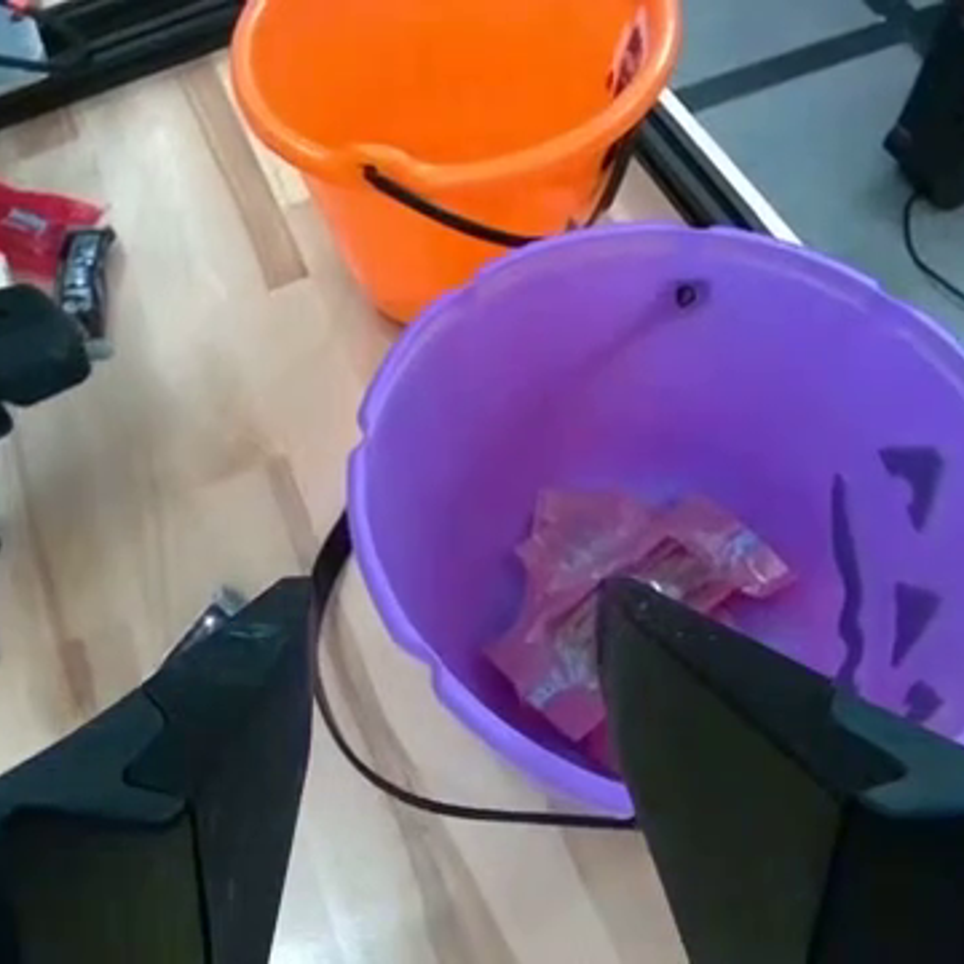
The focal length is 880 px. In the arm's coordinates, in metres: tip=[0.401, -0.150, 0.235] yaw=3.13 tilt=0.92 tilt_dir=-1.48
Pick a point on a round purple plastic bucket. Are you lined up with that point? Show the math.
Round purple plastic bucket: pixel (935, 483)
Spot straight below the gripper: (515, 877)
Error right in the image ≈ 0.132 m
Error up in the image ≈ 0.092 m
Image right, in the arm's axes = (cos(yaw), sin(yaw)) = (cos(3.13), sin(3.13)) = (-1.000, 0.012)
Image up, in the arm's axes = (-sin(yaw), cos(yaw)) = (-0.012, -1.000)
Move = error right × image right + error up × image up = 0.132 × (-1.000, 0.012) + 0.092 × (-0.012, -1.000) = (-0.133, -0.090) m
New position = tip + move = (0.401, -0.150) + (-0.133, -0.090) = (0.268, -0.240) m
Distance to move = √((-0.133)² + (-0.090)²) = 0.161 m
Lined up (within 0.02 m)? 0.161 ≥ 0.02, so no
